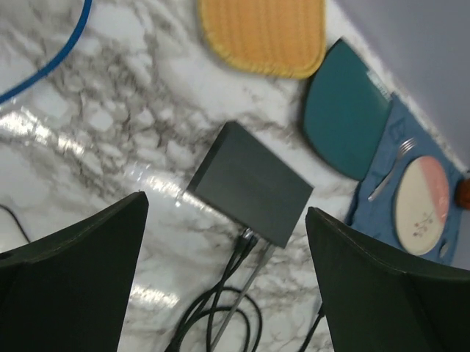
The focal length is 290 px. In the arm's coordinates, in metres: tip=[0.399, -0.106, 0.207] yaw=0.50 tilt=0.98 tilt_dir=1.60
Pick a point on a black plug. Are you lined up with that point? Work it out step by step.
Black plug: pixel (247, 237)
Where the gripper would land if lowered straight down: (134, 191)
Gap right in the picture ≈ 0.134 m
Gap up in the picture ≈ -0.065 m
Picture right, in the arm's axes = (cos(yaw), sin(yaw)) = (cos(0.50), sin(0.50)) = (0.878, 0.479)
Picture up, in the arm's axes = (-sin(yaw), cos(yaw)) = (-0.479, 0.878)
Move = gap right × picture right + gap up × picture up = 0.134 × (0.878, 0.479) + (-0.065) × (-0.479, 0.878) = (0.149, 0.007) m
New position = tip + move = (0.399, -0.106) + (0.149, 0.007) = (0.548, -0.099) m
Distance to move = √(0.149² + 0.007²) = 0.149 m
Lined up (within 0.02 m)? 0.149 ≥ 0.02, so no
